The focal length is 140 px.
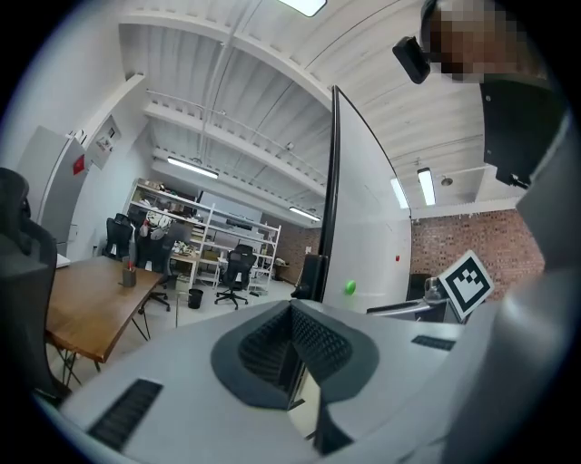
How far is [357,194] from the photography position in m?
0.32

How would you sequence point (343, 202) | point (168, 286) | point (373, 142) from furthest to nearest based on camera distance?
point (168, 286)
point (373, 142)
point (343, 202)

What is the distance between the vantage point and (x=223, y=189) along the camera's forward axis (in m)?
4.03

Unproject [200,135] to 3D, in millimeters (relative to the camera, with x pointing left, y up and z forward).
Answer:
(1855, 1956, 2177)

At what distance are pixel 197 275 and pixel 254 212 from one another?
10.081ft

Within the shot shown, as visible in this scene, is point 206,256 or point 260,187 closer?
point 206,256

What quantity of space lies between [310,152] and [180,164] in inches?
113.98

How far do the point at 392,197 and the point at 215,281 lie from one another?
3.81 metres

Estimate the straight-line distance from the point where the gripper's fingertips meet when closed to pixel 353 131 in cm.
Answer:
49.6

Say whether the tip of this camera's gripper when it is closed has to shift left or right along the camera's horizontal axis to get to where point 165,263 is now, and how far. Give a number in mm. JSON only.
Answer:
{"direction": "left", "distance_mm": 1698}

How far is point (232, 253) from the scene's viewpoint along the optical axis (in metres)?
2.60

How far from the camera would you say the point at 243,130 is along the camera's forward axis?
2050mm

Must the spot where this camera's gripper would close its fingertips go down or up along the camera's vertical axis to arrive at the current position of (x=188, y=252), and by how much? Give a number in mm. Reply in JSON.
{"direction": "down", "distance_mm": 384}

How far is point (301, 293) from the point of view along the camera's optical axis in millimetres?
187

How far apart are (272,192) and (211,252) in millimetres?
2712

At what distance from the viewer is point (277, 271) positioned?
606.9cm

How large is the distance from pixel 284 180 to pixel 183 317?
3713 mm

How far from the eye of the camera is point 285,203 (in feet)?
16.14

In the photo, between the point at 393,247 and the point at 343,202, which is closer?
the point at 343,202

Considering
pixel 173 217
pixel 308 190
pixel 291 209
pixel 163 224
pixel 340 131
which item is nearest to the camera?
pixel 340 131

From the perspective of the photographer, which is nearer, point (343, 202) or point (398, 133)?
point (343, 202)

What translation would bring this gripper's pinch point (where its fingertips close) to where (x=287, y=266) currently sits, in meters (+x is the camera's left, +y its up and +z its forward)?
(0.150, -1.515, 5.636)

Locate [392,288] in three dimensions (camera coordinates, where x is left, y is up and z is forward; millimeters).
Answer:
(-489, -281, 540)

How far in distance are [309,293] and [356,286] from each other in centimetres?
17.3

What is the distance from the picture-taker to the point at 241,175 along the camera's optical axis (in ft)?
12.19

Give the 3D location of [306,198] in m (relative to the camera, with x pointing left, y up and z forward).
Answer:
(-0.525, 1.084, 4.480)

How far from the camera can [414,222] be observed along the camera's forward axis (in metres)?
2.94
